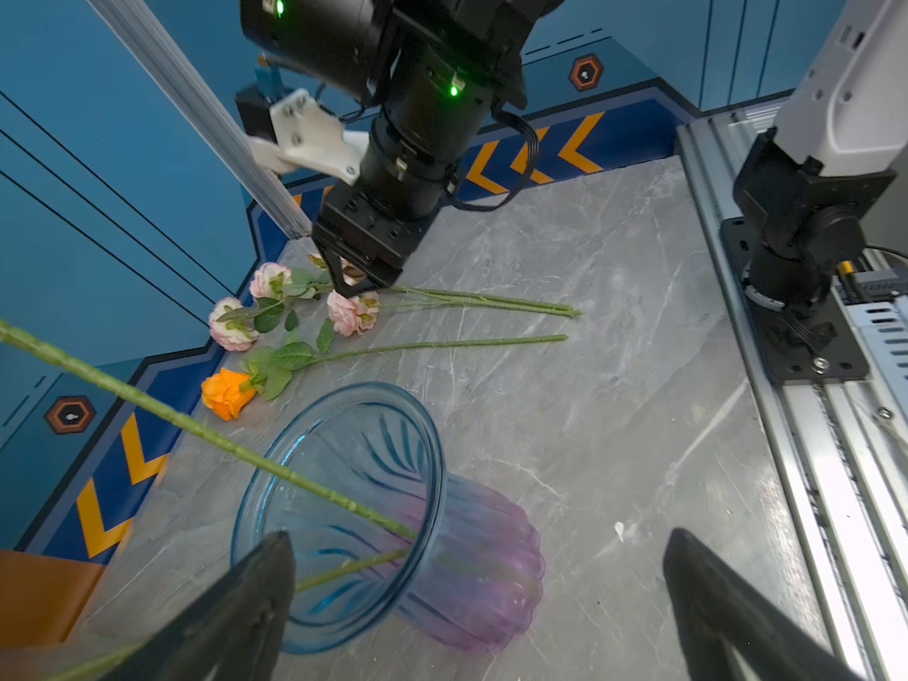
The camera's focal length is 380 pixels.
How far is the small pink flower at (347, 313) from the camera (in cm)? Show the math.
True size ~ 6.4 cm
Endpoints: (329, 313), (377, 314)
Size in the image = sqrt((377 - 329)**2 + (314 - 313)**2) = 48 px
Depth = focal length * true size / size in the image = 380 * 6.4 / 48 = 50.7 cm
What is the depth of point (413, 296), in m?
0.56
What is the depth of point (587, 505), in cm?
33.2
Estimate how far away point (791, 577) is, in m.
0.27
